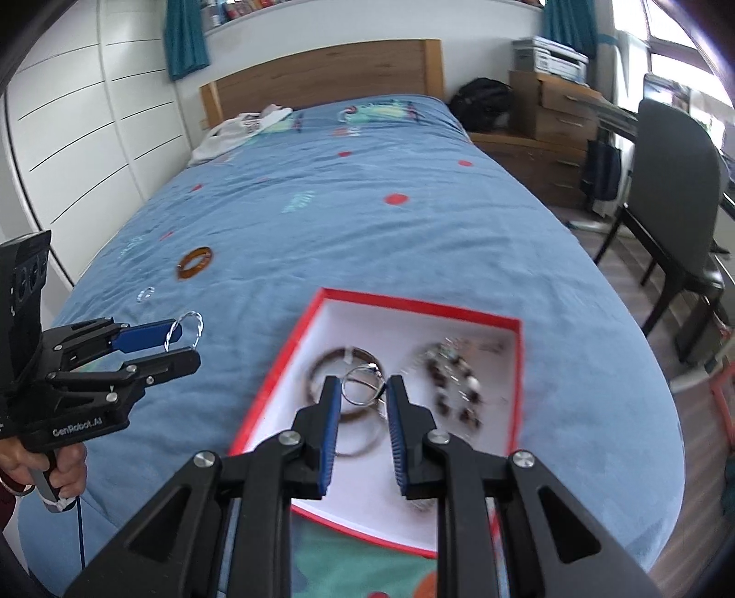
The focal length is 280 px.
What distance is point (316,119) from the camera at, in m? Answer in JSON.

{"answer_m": 1.148}

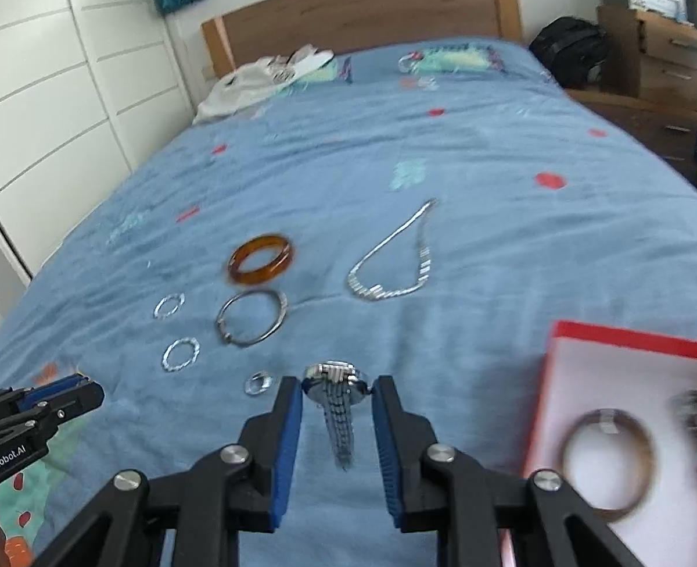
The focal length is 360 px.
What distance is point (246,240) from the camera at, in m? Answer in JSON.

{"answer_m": 0.428}

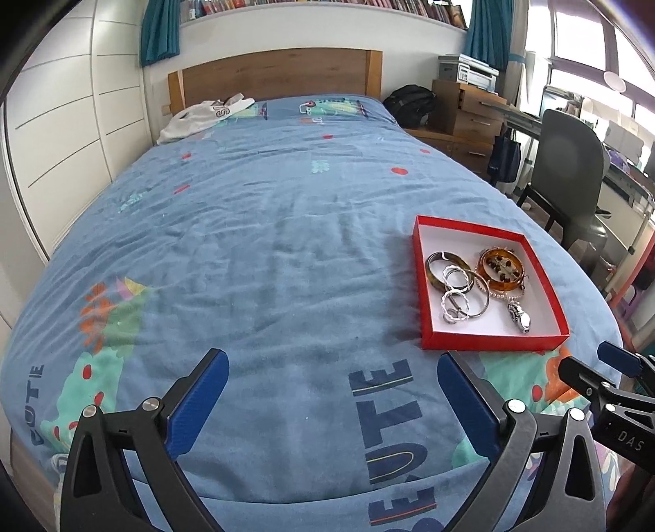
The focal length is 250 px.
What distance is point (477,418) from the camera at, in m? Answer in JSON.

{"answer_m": 0.065}

